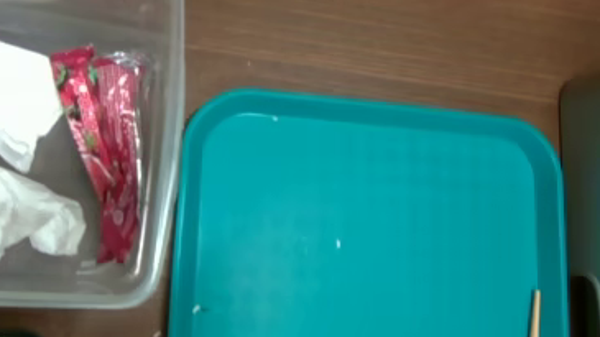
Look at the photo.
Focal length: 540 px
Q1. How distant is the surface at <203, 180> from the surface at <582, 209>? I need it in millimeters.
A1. 299 mm

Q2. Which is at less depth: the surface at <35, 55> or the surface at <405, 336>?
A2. the surface at <35, 55>

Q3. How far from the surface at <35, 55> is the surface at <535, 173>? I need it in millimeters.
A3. 383 mm

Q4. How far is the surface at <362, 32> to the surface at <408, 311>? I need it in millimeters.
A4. 219 mm

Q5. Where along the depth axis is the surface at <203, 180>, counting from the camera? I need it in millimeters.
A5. 373 mm

